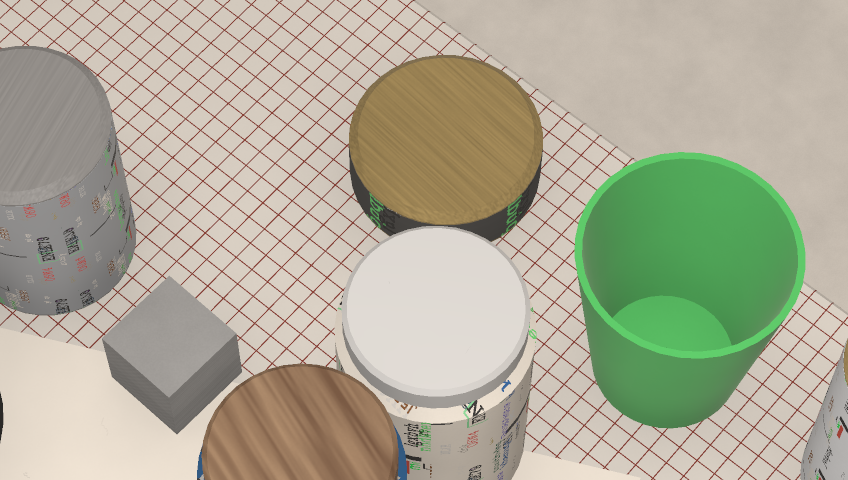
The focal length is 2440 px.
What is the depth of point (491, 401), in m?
0.921
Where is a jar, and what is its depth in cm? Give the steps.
Pixel: (443, 349)
Opposite edges: (336, 353), (534, 353)
Size in pixels = 534 - 336 = 198 px
Actual size: about 7.6 cm
Depth = focal length * actual size / size in pixels = 2440 * 7.6 / 198 = 93.7 cm
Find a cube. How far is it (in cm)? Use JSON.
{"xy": [173, 354], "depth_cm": 100.8}
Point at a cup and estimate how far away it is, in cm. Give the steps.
Pixel: (683, 282)
Opposite edges: (581, 217), (764, 347)
Size in pixels = sqrt((764 - 581)^2 + (347 - 217)^2) = 224 px
Actual size: about 8.8 cm
Depth = focal length * actual size / size in pixels = 2440 * 8.8 / 224 = 95.9 cm
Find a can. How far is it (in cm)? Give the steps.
Pixel: (445, 148)
Opposite edges: (349, 141), (542, 152)
Size in pixels = sqrt((542 - 349)^2 + (152 - 141)^2) = 193 px
Actual size: about 8.4 cm
Depth = focal length * actual size / size in pixels = 2440 * 8.4 / 193 = 106.2 cm
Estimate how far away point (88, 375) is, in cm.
104.6
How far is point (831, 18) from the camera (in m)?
1.982
